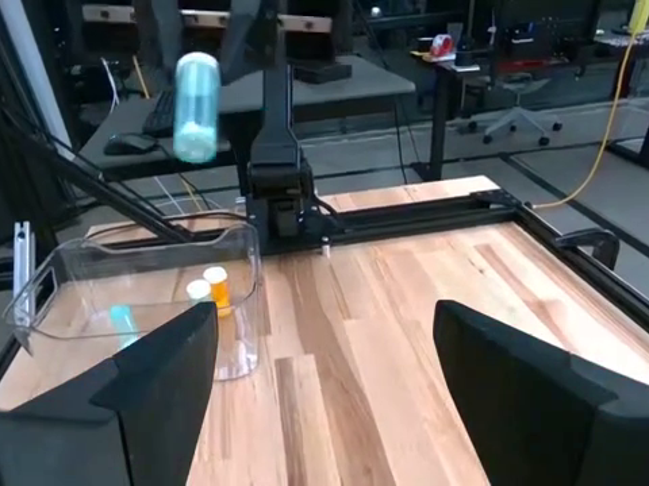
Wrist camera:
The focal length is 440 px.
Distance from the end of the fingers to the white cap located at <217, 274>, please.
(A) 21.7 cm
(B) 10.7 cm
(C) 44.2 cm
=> (C) 44.2 cm
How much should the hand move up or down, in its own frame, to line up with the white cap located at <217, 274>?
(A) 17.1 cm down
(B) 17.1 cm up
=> (A) 17.1 cm down
